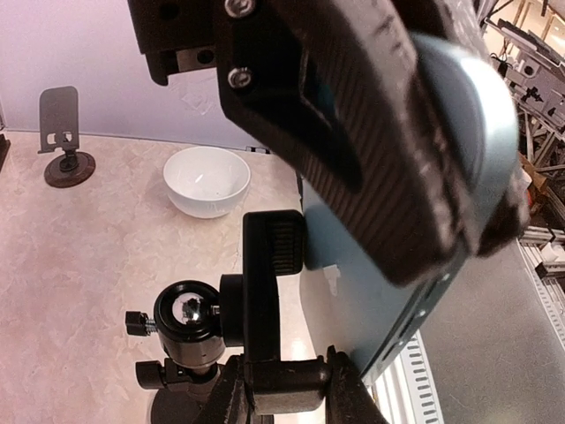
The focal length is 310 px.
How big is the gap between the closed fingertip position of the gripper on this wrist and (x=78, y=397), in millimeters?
267

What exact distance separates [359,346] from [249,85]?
73 millimetres

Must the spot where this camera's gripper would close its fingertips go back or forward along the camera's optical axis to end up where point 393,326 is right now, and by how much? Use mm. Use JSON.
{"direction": "back", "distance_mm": 37}

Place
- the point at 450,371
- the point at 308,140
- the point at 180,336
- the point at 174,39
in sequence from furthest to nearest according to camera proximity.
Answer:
the point at 450,371
the point at 180,336
the point at 174,39
the point at 308,140

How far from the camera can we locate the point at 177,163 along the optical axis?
0.414m

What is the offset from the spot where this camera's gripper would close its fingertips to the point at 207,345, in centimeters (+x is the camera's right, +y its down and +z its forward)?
(-3.9, 1.7, 5.1)

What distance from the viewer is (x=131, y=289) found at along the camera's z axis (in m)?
0.323

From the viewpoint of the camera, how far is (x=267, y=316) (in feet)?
0.302

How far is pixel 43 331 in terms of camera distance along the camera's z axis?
251 millimetres

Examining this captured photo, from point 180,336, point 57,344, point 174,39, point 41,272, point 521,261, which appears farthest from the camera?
point 521,261

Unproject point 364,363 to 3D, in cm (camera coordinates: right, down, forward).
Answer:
(2.1, 3.9, 7.2)

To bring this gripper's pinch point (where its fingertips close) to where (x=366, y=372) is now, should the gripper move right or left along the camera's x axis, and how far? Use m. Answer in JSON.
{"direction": "right", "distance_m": 0.020}

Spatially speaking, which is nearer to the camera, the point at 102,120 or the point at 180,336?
the point at 180,336

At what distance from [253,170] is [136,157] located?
20.9 cm

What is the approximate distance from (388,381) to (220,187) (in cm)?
34.1

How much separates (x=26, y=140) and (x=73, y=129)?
0.214 m

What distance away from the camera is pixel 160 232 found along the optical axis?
39.4 centimetres

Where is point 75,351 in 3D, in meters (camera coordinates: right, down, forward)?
(-0.215, 0.143, 0.251)

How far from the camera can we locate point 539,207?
237.0 centimetres

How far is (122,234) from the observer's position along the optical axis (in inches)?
14.72

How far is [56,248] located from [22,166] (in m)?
0.228

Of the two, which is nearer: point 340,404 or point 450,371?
point 340,404

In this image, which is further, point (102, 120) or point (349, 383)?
point (102, 120)

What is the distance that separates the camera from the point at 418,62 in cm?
3.3

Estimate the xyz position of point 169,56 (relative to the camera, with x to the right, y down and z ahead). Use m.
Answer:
(-0.037, -0.051, 0.088)

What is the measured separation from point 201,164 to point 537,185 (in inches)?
123.28

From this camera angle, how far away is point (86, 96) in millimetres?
532
